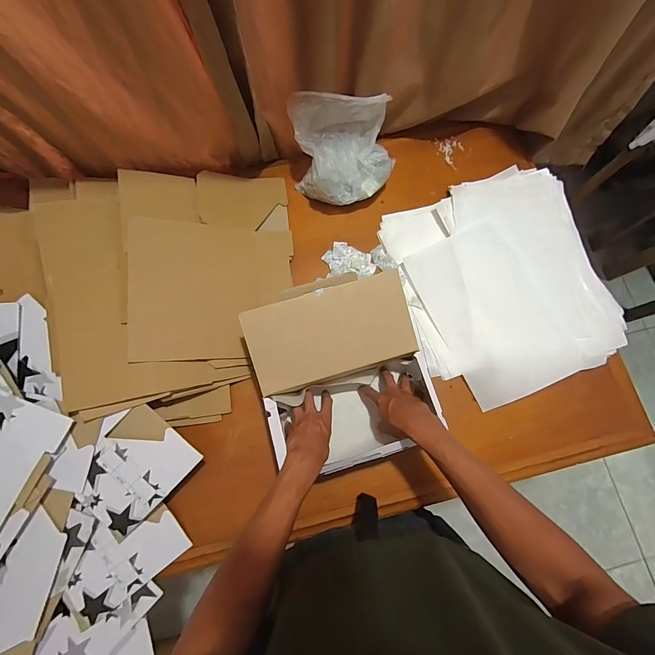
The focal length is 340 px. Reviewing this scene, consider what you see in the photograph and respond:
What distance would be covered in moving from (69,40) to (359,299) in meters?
0.53

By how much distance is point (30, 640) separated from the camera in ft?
1.78

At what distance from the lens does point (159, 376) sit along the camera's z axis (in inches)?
23.92

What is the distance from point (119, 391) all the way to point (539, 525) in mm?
638

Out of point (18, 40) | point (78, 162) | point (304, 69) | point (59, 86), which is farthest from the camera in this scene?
point (78, 162)

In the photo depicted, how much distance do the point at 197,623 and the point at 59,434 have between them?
39.9 cm

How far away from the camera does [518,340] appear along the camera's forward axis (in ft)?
2.16

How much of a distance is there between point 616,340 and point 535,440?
257mm

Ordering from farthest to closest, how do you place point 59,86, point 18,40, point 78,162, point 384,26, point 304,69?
point 78,162
point 304,69
point 384,26
point 59,86
point 18,40

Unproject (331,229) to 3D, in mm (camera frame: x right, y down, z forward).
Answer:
(8, -217, 759)

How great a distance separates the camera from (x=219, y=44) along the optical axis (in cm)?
47.9

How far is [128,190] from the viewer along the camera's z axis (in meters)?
0.65

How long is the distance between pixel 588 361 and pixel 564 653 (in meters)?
0.54

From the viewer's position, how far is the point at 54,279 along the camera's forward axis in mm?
600

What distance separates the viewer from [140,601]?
0.60 meters

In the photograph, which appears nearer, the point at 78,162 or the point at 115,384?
the point at 115,384

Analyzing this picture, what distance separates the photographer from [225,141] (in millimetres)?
688

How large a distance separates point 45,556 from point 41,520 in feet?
0.19

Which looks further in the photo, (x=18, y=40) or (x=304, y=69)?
(x=304, y=69)

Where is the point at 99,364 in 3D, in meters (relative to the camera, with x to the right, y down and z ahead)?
(-0.386, 0.063, 0.579)

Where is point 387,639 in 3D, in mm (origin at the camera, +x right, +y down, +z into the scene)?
(48, 248, 272)

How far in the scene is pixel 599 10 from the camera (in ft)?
1.64
